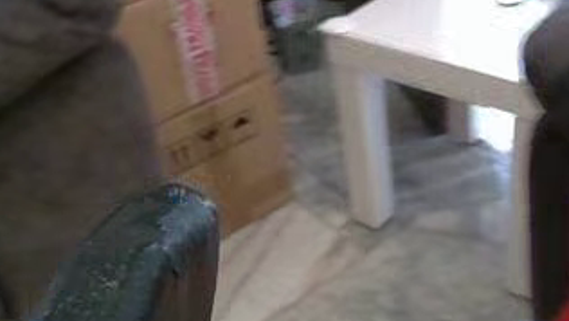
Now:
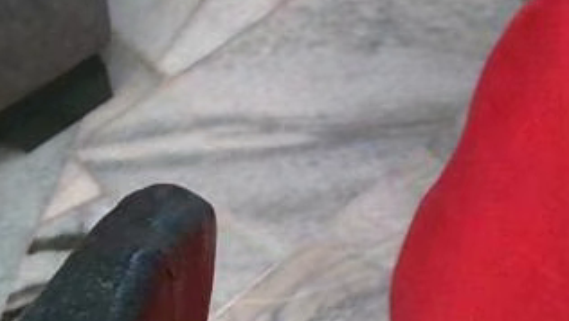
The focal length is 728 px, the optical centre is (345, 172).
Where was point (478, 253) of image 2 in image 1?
out of view
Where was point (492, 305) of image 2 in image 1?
out of view
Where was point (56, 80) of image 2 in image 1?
out of view
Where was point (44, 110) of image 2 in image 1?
out of view
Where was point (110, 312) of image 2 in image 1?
on the gripper
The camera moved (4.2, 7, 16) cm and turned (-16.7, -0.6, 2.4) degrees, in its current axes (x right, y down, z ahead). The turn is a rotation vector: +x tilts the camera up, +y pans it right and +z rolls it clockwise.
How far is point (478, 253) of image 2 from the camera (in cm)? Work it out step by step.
Match in image 1: out of view, so can't triangulate
Depth ≈ 30.4 cm
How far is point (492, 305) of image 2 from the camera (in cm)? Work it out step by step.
Match in image 1: out of view, so can't triangulate
Depth ≈ 30.1 cm
